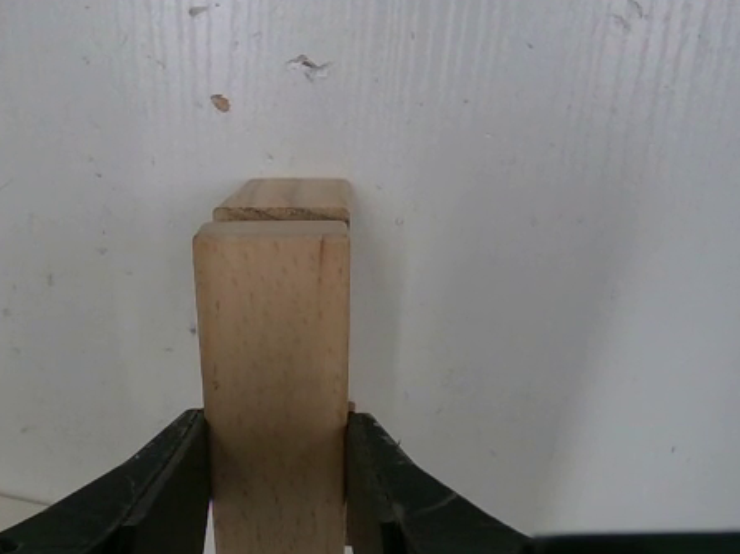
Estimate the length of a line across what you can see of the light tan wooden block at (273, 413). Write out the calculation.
Actual size ≈ 2.9 cm
Opposite edges: (206, 413), (345, 413)
Apparent size = 345 - 206 = 139 px
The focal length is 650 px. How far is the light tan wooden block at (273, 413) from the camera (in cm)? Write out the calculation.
Depth = focal length · actual size / apparent size = 650 · 2.9 / 139 = 13.6 cm
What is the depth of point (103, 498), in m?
0.095
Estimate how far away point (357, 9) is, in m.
0.175
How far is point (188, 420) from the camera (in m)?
0.138
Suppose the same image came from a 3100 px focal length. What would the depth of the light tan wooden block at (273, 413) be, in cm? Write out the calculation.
Depth = focal length · actual size / apparent size = 3100 · 2.9 / 139 = 64.7 cm
